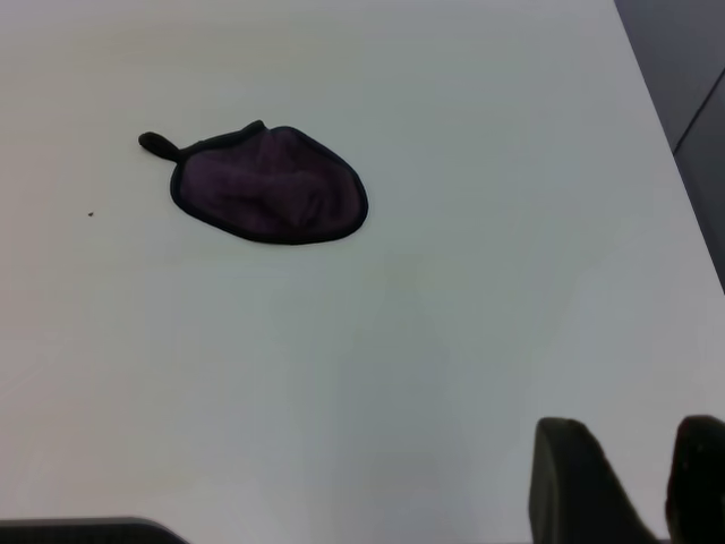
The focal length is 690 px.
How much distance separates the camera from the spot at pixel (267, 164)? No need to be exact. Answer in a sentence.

The spot at pixel (267, 164) is at a depth of 58 centimeters.

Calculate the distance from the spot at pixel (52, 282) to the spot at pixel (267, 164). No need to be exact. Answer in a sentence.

The segment joining the spot at pixel (52, 282) and the spot at pixel (267, 164) has a length of 19 centimeters.

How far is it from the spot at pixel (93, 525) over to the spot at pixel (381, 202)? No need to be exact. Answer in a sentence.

A straight line from the spot at pixel (93, 525) to the spot at pixel (381, 202) would be 33 centimeters long.

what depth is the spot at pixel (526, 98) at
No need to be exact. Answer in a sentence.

From the look of it, the spot at pixel (526, 98) is 67 centimeters from the camera.

